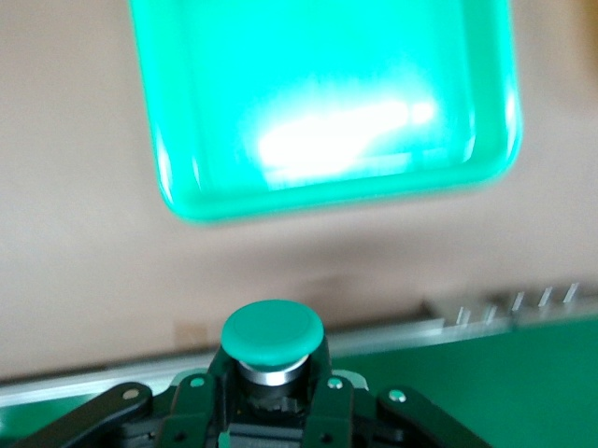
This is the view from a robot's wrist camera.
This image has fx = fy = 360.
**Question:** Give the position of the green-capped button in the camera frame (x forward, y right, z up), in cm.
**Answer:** (13.4, -1.2, -4.0)

